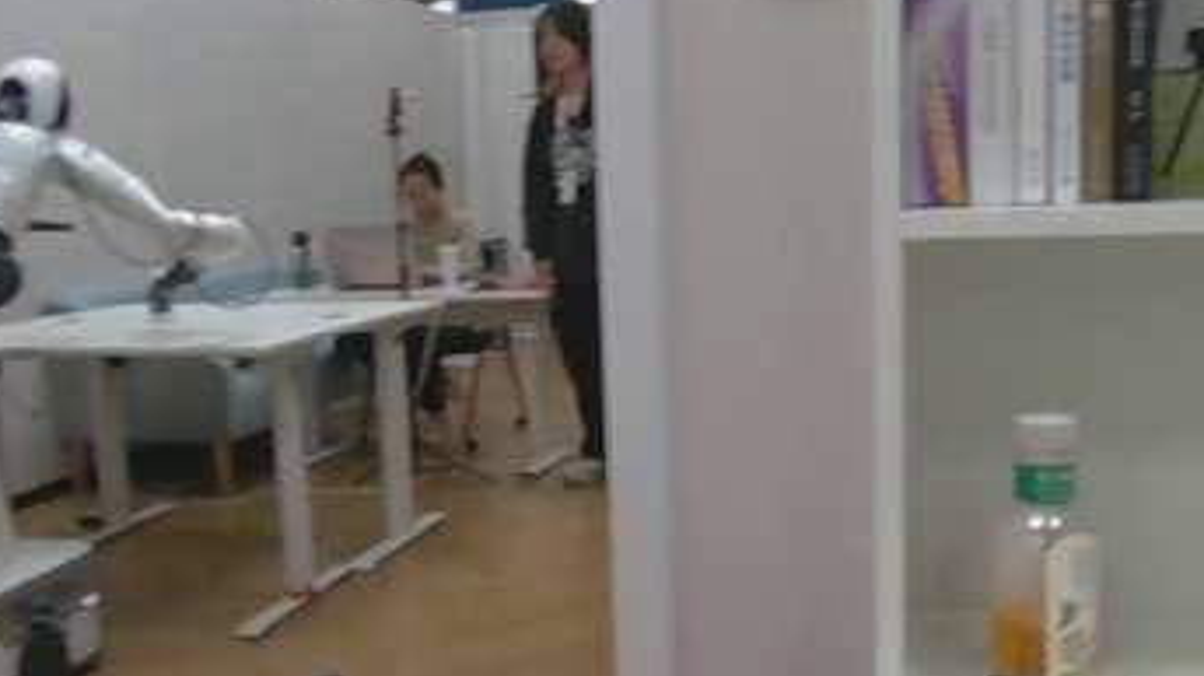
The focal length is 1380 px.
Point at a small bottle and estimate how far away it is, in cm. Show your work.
Location: (1048, 558)
Endpoints: (997, 546), (1098, 551)
Size in the image = sqrt((1098 - 997)^2 + (551 - 546)^2) = 101 px
Actual size: about 6.6 cm
Distance from the camera = focal length * actual size / size in the image = 1380 * 6.6 / 101 = 90.2 cm
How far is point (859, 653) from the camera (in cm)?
120.4
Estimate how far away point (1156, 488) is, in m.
1.112
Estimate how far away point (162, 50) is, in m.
5.260
